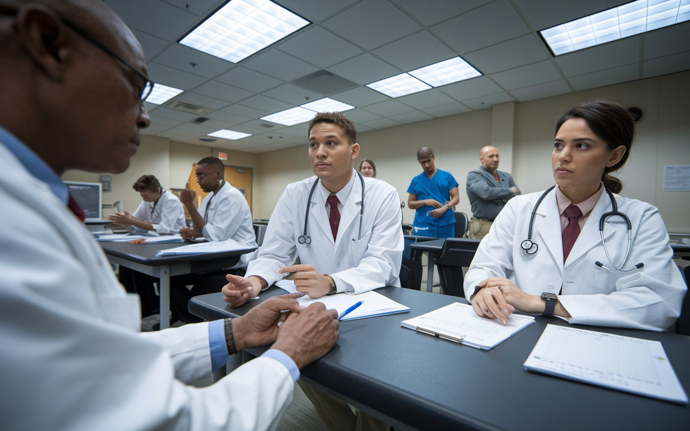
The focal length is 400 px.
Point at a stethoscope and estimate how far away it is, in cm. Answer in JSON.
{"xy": [615, 211], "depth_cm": 113.6}
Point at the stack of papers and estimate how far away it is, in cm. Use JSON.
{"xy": [466, 325], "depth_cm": 91.3}
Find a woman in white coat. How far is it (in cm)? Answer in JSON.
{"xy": [576, 238], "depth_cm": 121.2}
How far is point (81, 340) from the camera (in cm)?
55.7
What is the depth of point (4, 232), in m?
0.527
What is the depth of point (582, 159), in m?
1.199
